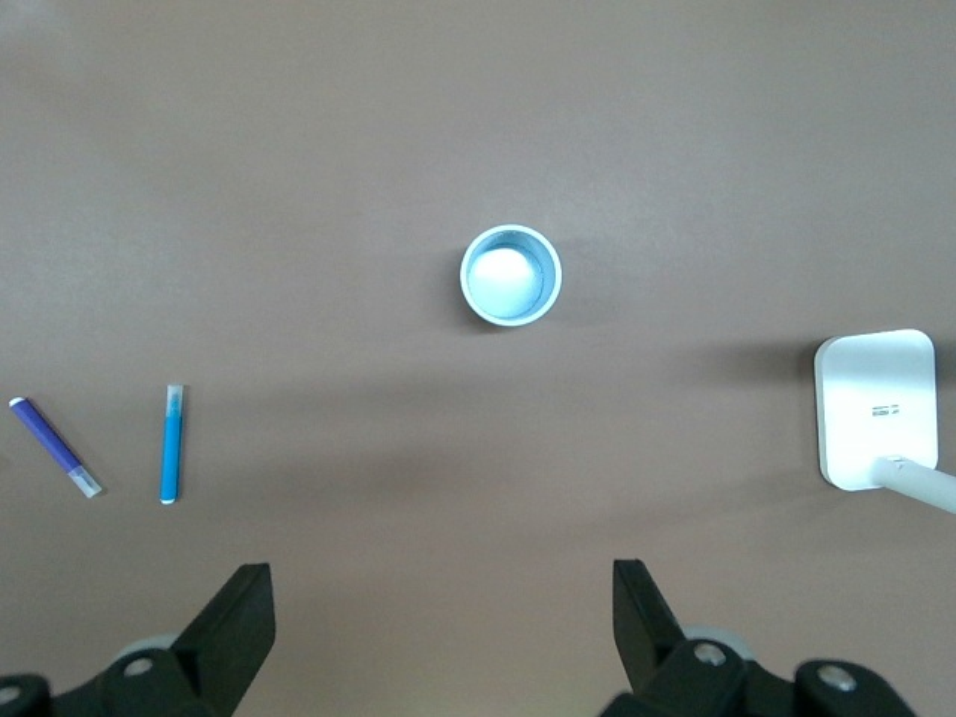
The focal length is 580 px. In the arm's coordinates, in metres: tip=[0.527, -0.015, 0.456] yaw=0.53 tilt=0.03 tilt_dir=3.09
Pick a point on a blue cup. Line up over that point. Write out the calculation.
Blue cup: pixel (465, 278)
Going straight down, the gripper lands at: (477, 373)
Error right in the image ≈ -0.007 m
Error up in the image ≈ 0.097 m
Image right, in the arm's axes = (cos(yaw), sin(yaw)) = (cos(0.53), sin(0.53)) = (0.863, 0.506)
Image up, in the arm's axes = (-sin(yaw), cos(yaw)) = (-0.506, 0.863)
Move = error right × image right + error up × image up = -0.007 × (0.863, 0.506) + 0.097 × (-0.506, 0.863) = (-0.055, 0.080) m
Target = tip + move = (0.527, -0.015) + (-0.055, 0.080) = (0.472, 0.065) m
Distance to move = √((-0.055)² + 0.080²) = 0.097 m
Lined up before the move (within 0.02 m)? 0.097 ≥ 0.02, so no
